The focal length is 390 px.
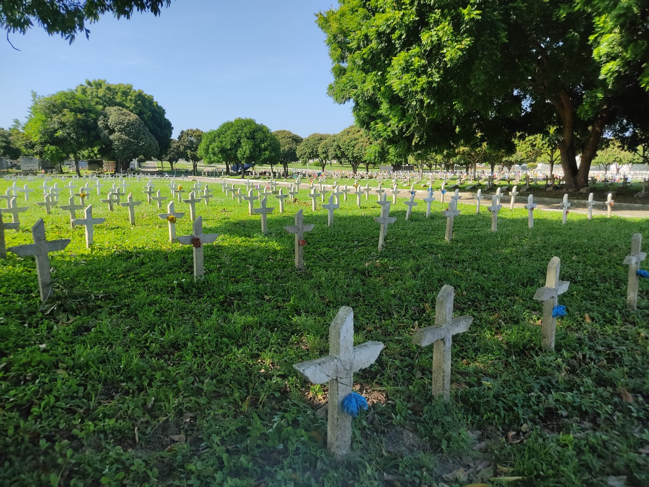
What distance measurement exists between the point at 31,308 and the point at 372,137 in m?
19.5

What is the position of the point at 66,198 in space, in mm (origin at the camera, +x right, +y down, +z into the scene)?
(-11825, -2053, 17844)

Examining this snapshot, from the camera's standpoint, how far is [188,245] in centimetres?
834

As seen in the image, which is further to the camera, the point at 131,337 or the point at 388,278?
the point at 388,278

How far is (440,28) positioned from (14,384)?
13.9 m

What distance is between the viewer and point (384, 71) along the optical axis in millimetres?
16391

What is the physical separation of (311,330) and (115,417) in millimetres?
2160

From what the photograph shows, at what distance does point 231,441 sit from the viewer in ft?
9.14

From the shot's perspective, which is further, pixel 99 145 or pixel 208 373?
pixel 99 145

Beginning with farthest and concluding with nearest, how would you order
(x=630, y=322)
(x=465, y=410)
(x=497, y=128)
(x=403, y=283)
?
(x=497, y=128)
(x=403, y=283)
(x=630, y=322)
(x=465, y=410)

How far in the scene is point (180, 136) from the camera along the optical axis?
238 feet

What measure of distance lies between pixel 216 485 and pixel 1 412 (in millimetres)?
1775

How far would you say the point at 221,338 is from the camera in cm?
428

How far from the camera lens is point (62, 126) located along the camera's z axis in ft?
141

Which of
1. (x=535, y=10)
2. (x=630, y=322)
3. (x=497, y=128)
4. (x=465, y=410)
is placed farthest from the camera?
(x=497, y=128)

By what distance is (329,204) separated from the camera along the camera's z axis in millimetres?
11305

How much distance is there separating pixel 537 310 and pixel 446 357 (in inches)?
112

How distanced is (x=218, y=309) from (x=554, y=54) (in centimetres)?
1695

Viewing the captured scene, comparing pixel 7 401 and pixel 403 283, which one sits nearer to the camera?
pixel 7 401

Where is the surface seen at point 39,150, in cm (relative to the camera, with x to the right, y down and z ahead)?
(-3543, -1156, 4838)

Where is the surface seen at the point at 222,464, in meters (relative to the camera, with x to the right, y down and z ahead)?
(-0.68, 1.48, 2.60)

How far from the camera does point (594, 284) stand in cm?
627

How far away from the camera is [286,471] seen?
246 centimetres
